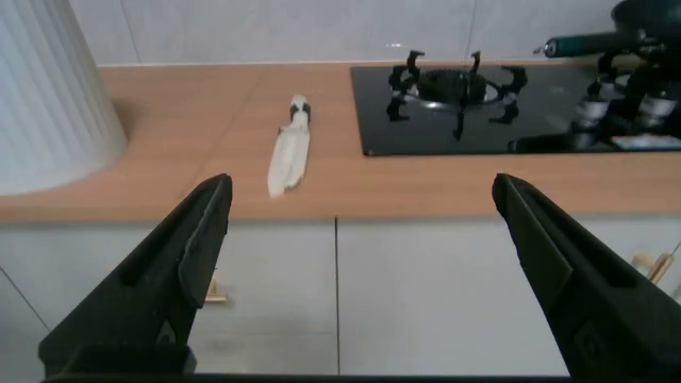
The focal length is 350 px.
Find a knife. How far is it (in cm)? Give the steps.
Location: (289, 155)
Opposite edges: (275, 144), (307, 151)
Apparent size = √((307 − 275)² + (151 − 144)²) = 33 px
Real size ≈ 4.3 cm
Distance = focal length × real size ÷ apparent size = 350 × 4.3 ÷ 33 = 45.6 cm
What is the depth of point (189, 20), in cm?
77.6
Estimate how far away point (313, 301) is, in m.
0.462
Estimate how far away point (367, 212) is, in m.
0.374
